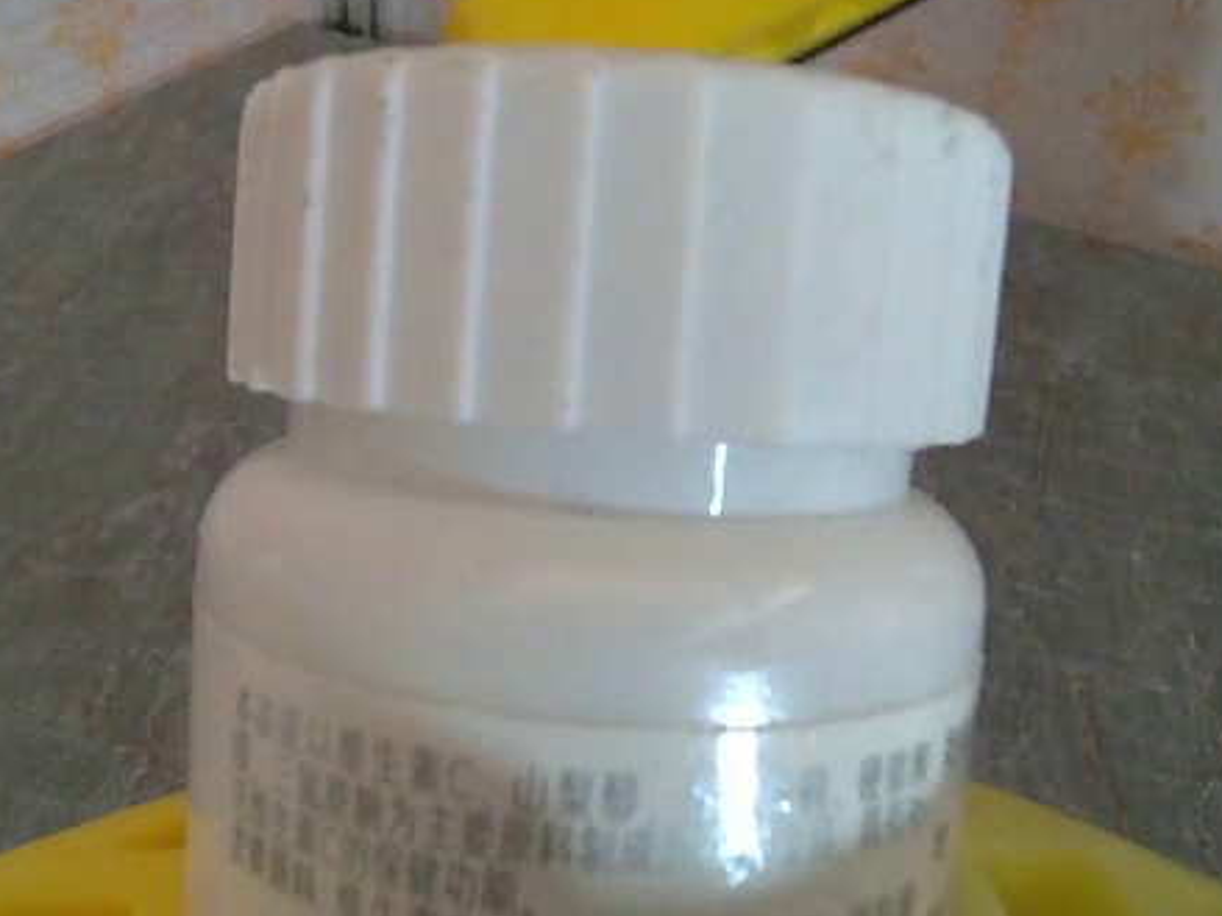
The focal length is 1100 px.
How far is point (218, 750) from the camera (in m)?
0.06
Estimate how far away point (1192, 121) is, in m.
0.55
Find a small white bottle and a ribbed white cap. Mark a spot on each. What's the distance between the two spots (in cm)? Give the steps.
Small white bottle: at (588, 613), depth ≈ 5.4 cm
Ribbed white cap: at (669, 249), depth ≈ 5.4 cm
Gap in the image plane ≈ 1.8 cm
Depth gap = 5.4 − 5.4 = 0.0 cm
Total distance = √(gap in the image plane² + depth gap²) = √(1.8² + 0.0²) = 1.8 cm
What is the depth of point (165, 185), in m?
0.51
